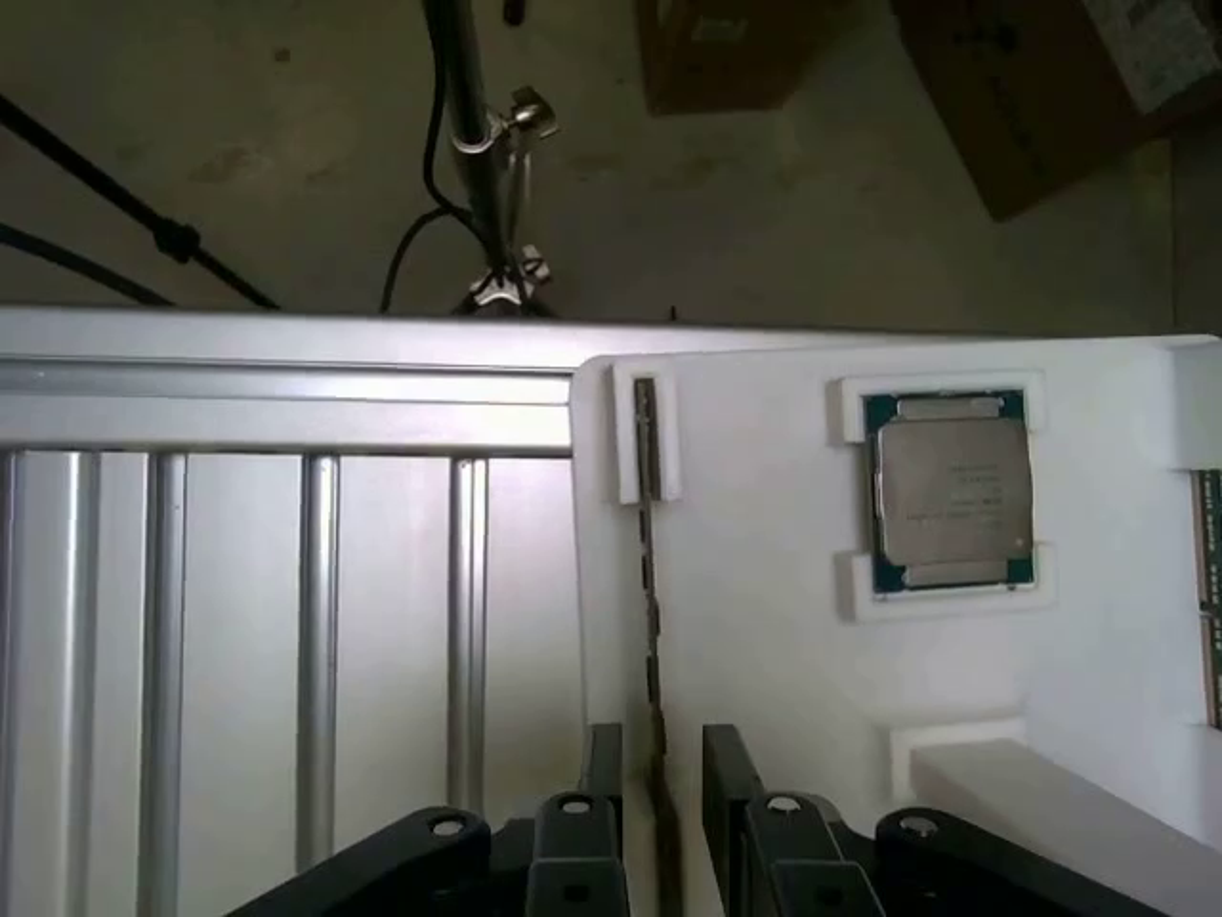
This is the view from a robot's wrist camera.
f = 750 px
please estimate depth for the square silver-topped chip
In cm, please.
19.6 cm

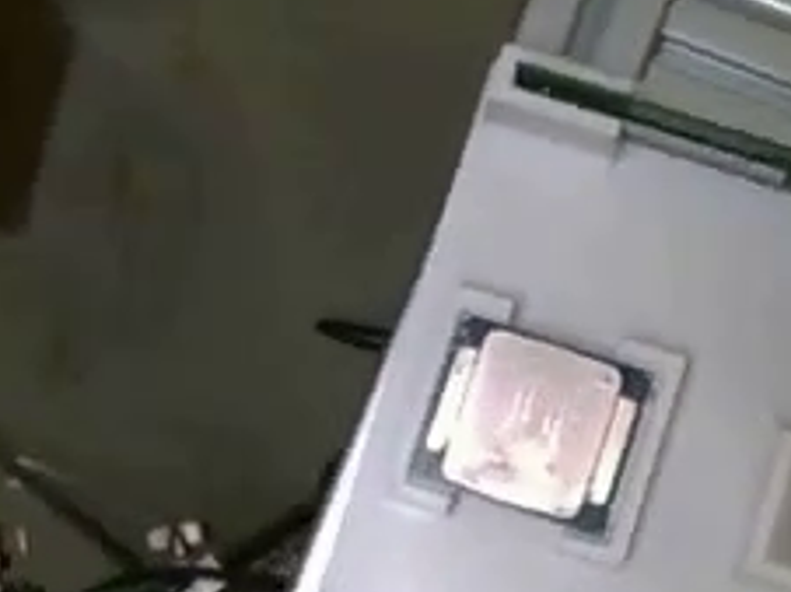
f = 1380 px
please estimate depth for the small square silver-topped chip
In cm, please.
35.5 cm

